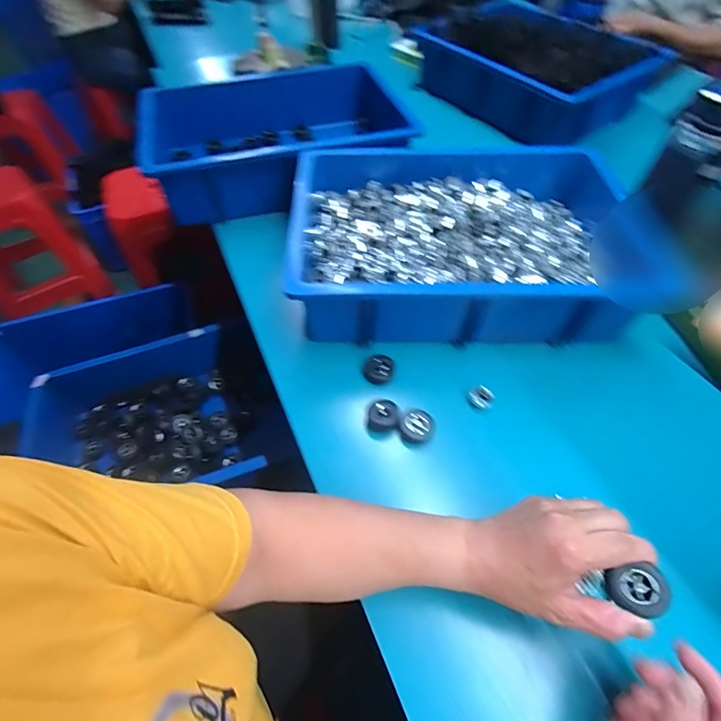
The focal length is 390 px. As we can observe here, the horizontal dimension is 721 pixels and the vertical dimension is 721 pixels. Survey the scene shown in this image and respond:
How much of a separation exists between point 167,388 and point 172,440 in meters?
0.110

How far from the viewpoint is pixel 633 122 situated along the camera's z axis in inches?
37.09

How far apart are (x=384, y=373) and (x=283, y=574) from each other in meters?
0.245

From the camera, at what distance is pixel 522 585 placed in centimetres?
29.2

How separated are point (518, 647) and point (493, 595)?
10.1 cm

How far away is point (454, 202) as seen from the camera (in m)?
0.604

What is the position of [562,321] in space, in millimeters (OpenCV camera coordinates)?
(245, -48, 486)

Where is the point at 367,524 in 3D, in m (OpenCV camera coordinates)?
(0.005, 0.135, 0.331)

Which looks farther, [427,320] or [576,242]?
[576,242]

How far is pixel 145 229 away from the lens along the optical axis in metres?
1.299

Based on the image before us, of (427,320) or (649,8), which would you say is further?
(649,8)

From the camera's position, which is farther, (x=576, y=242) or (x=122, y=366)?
(x=122, y=366)

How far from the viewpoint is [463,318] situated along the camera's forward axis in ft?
1.527

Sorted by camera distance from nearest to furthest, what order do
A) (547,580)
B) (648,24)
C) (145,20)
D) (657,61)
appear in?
1. (547,580)
2. (657,61)
3. (648,24)
4. (145,20)

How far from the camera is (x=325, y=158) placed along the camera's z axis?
1.975ft

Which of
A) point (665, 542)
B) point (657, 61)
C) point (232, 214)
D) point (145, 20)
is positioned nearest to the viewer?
point (665, 542)

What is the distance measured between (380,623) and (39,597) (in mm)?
283

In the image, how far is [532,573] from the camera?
28.7 cm

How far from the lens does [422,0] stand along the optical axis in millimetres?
1419

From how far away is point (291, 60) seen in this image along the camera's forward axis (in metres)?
1.026

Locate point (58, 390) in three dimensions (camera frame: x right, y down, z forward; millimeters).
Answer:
(-573, 55, 737)

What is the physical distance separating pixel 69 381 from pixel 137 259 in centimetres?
95.5

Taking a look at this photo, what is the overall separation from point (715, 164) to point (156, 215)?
1.346 metres
